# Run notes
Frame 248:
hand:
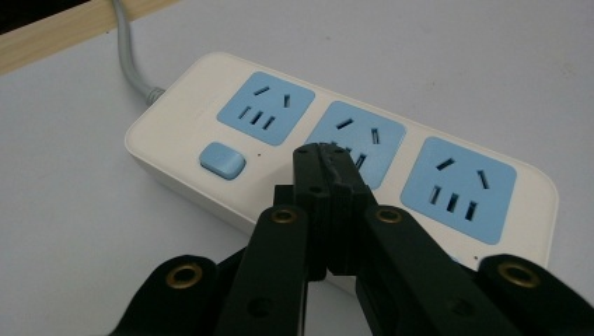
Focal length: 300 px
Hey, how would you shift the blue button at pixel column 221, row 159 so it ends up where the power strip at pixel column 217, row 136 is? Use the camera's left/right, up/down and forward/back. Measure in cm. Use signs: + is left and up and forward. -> 0.4, 1.0, 0.8
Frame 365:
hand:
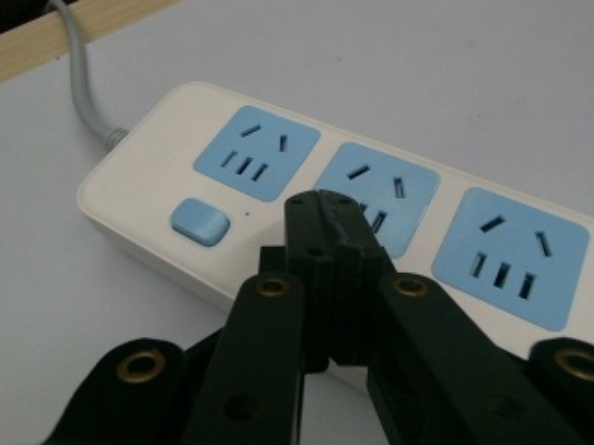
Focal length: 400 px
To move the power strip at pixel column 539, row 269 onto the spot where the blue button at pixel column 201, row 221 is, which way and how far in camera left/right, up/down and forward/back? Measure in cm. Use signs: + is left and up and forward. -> 9.3, 1.3, 1.8
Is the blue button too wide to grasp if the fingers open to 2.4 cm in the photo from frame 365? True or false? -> False.
